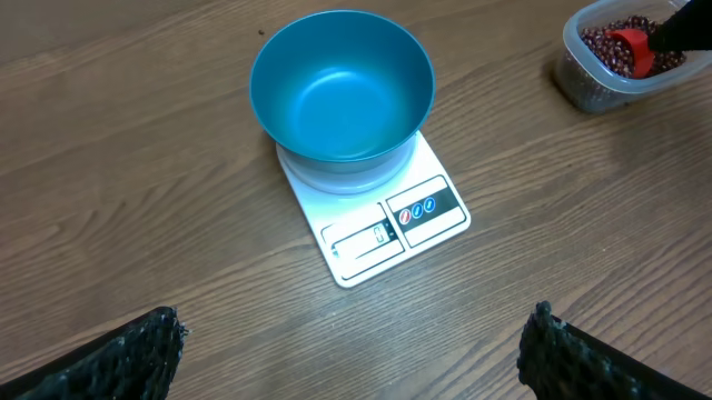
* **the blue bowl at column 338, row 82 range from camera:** 39.5 cm
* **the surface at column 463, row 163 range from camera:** 41.0 cm
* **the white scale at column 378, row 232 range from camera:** 36.0 cm
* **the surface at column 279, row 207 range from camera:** 38.9 cm
